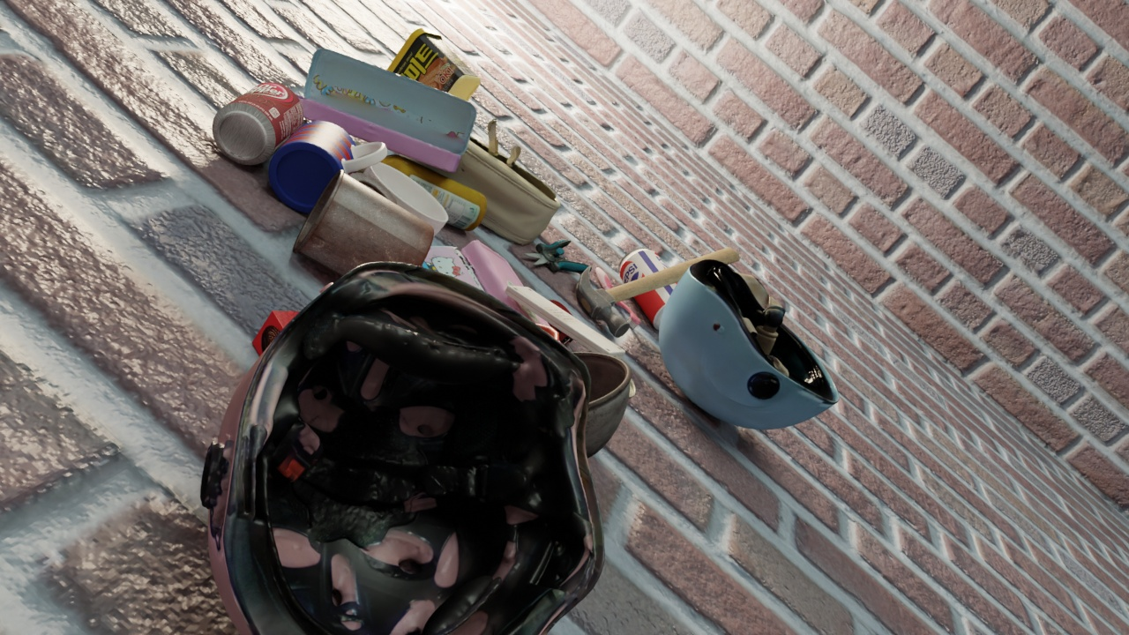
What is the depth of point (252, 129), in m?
0.821
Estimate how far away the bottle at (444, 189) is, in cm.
99.5
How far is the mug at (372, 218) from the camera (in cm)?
78.9
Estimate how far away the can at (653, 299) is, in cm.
125.7
